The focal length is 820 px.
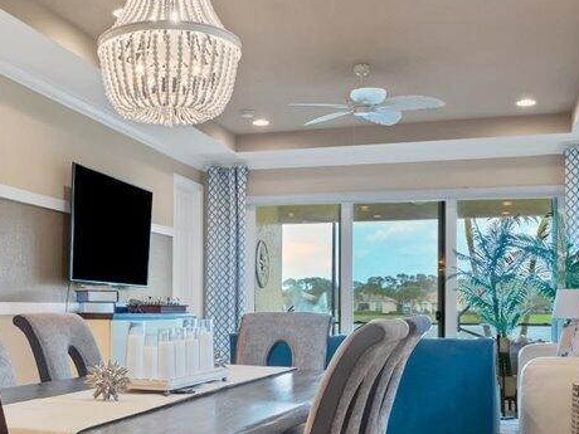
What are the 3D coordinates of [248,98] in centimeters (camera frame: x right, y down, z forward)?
(-37, -100, 720)

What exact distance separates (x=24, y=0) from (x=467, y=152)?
501 cm

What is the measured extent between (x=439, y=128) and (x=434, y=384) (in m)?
3.98

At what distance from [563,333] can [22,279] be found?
4189 millimetres

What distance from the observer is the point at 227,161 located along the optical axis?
29.0 feet

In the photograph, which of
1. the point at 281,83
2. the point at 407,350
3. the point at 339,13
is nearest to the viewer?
the point at 407,350

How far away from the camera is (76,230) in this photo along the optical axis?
601 cm

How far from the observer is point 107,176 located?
6507 mm

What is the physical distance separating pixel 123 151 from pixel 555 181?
14.2 feet

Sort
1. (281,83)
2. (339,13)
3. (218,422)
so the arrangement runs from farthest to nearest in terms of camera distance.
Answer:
(281,83)
(339,13)
(218,422)

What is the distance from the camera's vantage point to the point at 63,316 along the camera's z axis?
3.31 metres

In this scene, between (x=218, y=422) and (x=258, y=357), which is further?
(x=258, y=357)

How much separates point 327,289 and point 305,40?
3.95 meters

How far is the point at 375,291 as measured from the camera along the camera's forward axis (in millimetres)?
9048

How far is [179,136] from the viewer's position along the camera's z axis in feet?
24.8

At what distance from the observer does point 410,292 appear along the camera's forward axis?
8967mm

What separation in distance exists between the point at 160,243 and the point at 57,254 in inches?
80.7

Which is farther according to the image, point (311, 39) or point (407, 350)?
point (311, 39)

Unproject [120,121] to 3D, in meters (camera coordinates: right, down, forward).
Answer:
(-1.44, -0.80, 6.95)

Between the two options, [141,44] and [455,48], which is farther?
[455,48]

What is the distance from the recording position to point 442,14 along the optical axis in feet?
17.5

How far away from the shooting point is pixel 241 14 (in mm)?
5218

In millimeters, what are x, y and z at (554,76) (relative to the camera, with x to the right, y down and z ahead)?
(1978, -1041, 6654)
